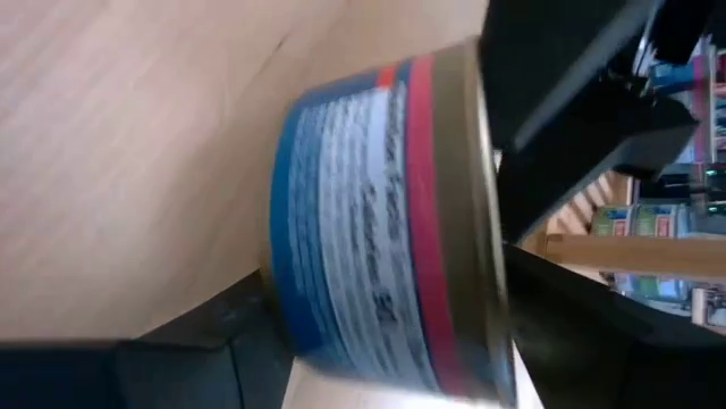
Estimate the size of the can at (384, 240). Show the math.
Physical size ≈ 7.3 cm
Opposite edges: (367, 71), (399, 385)
Size in pixels = √((399 − 367)² + (385 − 71)²) = 316 px
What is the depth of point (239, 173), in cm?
10.4
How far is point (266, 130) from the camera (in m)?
0.11
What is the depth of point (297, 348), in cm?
8.6
